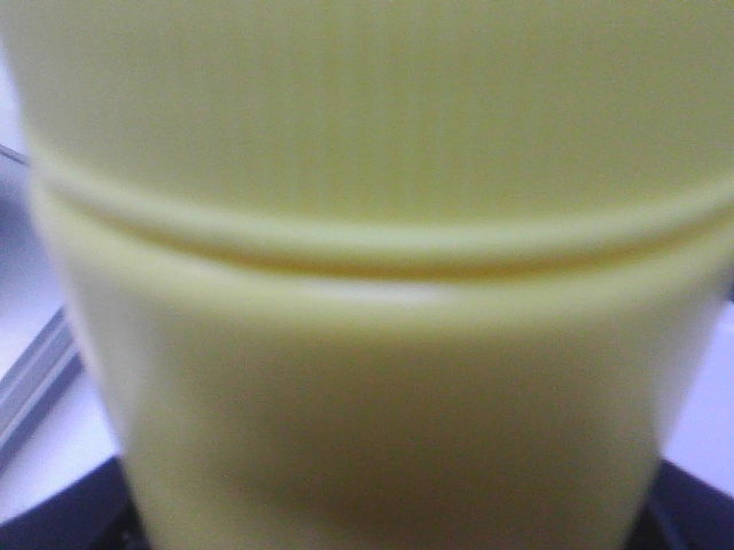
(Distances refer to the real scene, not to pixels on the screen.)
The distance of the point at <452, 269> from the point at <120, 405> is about 0.05 meters.
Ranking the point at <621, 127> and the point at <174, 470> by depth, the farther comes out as the point at <621, 127>.
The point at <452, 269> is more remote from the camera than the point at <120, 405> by 0.02 meters.
